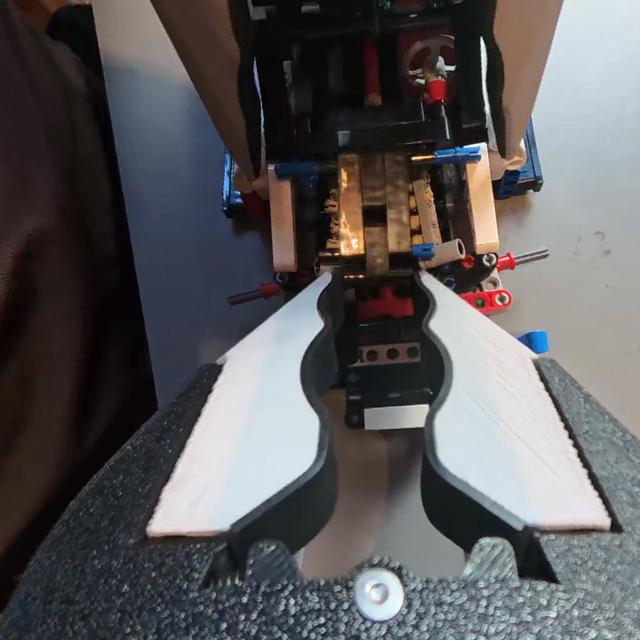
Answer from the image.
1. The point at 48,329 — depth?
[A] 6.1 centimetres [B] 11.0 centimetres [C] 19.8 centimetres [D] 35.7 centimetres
[C] 19.8 centimetres
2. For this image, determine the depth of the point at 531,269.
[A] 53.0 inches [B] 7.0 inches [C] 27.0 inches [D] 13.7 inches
[B] 7.0 inches
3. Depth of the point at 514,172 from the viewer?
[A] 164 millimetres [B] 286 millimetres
[A] 164 millimetres
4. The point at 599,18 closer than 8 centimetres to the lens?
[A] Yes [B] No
[B] No
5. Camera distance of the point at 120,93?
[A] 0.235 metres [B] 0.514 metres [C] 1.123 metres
[A] 0.235 metres
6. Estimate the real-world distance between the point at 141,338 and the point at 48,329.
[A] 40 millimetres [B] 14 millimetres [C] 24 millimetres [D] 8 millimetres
[A] 40 millimetres
